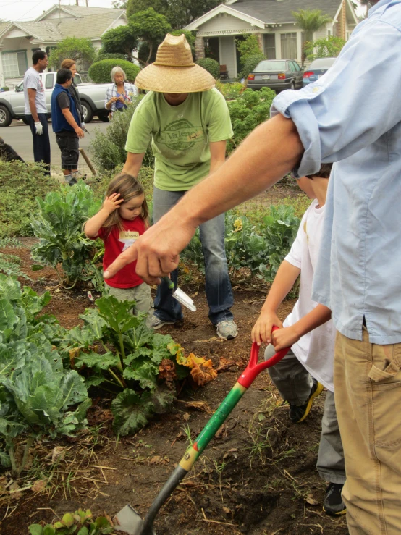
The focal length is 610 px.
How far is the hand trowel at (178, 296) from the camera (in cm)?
326.0
